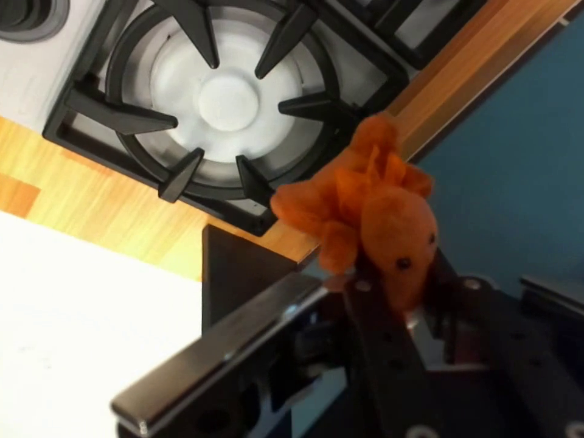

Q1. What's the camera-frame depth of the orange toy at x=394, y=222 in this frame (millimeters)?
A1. 132 mm.

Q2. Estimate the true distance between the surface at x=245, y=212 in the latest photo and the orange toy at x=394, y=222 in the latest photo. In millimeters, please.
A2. 165 mm.

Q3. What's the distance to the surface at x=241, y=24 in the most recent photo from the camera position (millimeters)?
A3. 204 mm.

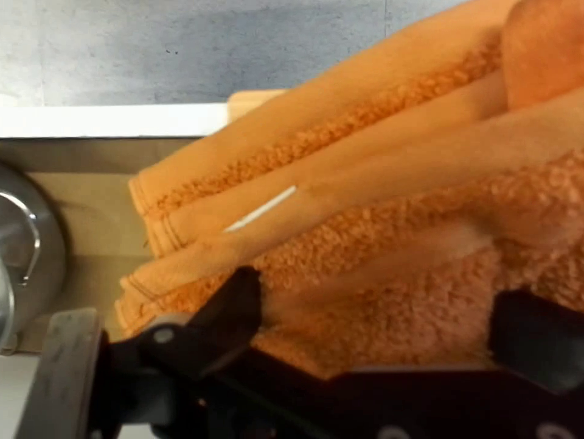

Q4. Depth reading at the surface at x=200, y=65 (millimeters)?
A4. 745 mm.

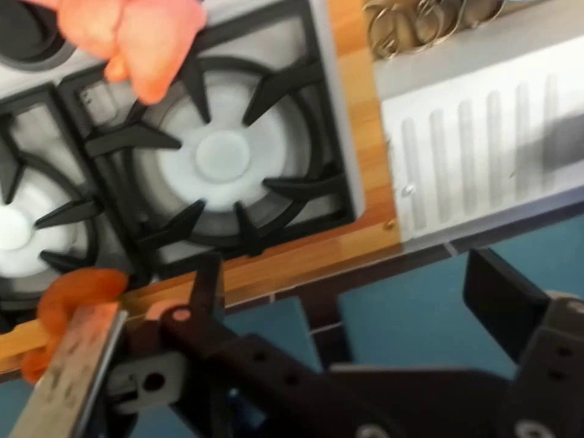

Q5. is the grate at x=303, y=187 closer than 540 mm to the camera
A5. Yes.

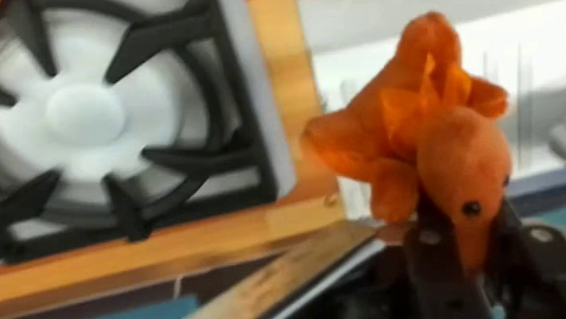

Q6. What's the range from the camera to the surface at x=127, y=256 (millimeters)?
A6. 334 mm.

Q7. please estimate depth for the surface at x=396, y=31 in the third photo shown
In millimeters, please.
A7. 340 mm.

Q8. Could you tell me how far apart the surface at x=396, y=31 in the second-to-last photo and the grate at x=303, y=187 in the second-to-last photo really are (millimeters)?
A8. 161 mm.

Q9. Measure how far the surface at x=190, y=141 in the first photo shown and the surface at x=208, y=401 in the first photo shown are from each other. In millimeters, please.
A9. 175 mm.

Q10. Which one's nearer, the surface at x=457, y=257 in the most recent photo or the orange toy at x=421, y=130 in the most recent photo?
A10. The surface at x=457, y=257 in the most recent photo.

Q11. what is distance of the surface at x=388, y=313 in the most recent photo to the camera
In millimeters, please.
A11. 118 mm.

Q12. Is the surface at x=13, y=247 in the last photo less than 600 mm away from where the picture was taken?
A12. Yes.

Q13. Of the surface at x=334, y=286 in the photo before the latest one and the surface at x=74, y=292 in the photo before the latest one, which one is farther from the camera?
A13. The surface at x=334, y=286 in the photo before the latest one.

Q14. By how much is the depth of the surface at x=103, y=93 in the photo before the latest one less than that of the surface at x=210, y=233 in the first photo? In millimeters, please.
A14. 70 mm.

